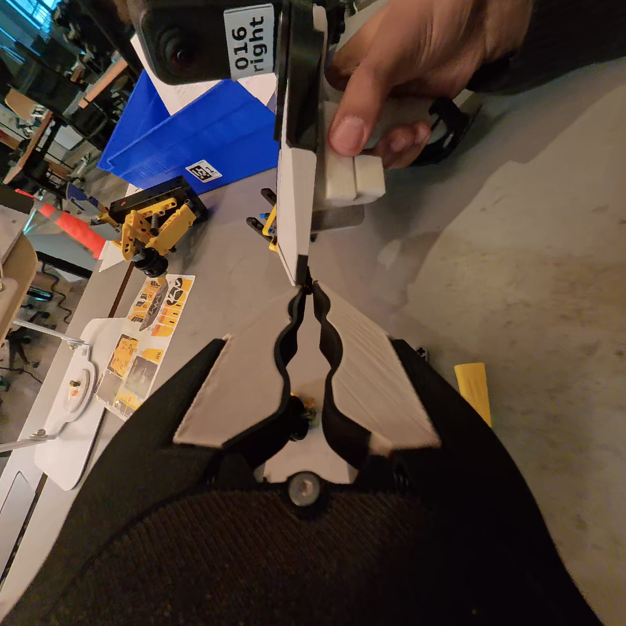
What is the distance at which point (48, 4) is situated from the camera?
164.69 inches

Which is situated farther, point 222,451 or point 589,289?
point 589,289

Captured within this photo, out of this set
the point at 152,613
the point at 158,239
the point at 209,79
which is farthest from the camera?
the point at 158,239

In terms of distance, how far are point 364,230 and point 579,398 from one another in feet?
0.567

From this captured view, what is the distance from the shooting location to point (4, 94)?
2813 millimetres

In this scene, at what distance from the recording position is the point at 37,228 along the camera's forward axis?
7.448 ft

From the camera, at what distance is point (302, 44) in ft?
0.418

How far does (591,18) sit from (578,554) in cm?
27.8

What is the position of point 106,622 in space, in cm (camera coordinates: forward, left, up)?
(3.7, 2.9, -4.3)

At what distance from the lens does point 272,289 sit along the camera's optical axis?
268 mm

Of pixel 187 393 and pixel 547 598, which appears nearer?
pixel 547 598

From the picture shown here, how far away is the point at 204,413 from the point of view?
0.070 meters

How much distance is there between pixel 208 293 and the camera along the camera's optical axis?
32.0 centimetres

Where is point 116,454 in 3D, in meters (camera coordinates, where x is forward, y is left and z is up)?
(0.060, 0.044, -0.032)

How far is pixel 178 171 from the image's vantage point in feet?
1.200

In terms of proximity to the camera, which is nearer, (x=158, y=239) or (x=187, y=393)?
(x=187, y=393)

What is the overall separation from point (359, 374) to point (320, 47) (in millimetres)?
151

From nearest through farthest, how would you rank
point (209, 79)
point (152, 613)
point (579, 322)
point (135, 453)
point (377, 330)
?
1. point (152, 613)
2. point (135, 453)
3. point (377, 330)
4. point (579, 322)
5. point (209, 79)

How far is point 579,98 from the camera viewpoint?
0.594 ft

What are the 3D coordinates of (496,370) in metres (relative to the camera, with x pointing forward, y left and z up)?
(0.155, -0.102, -0.032)

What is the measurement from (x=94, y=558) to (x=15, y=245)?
15.49 inches

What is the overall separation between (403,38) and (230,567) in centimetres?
20.7
